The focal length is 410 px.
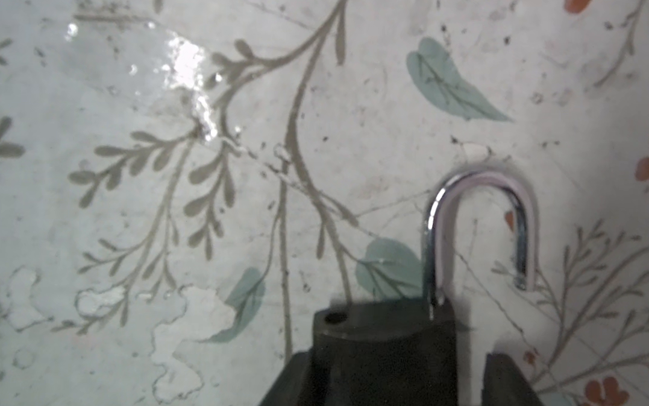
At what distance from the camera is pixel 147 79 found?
3.76 inches

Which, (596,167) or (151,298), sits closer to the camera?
(596,167)

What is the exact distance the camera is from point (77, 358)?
0.118 meters

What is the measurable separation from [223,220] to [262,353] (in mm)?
33

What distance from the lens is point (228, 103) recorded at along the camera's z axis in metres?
0.094

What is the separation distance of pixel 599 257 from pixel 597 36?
0.049 metres

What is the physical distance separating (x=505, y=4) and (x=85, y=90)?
9.4 centimetres

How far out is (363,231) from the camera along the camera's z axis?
0.317ft

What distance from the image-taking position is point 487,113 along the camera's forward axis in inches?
3.32

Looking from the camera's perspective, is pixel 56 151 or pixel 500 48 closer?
pixel 500 48

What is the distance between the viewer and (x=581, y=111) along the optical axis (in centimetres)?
8.0

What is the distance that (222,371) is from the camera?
4.43 inches

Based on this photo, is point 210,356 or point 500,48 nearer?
point 500,48

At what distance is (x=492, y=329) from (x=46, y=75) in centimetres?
11.5

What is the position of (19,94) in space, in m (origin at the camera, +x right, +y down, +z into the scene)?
(-0.065, -0.023, 0.101)

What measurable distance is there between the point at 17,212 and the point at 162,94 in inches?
1.70

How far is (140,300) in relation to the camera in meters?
0.111

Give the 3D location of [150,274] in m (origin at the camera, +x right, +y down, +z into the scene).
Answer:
(-0.039, 0.015, 0.108)

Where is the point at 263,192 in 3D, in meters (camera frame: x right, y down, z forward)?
(-0.013, -0.003, 0.098)

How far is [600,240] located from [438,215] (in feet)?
0.130

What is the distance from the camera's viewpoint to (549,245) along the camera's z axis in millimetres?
90
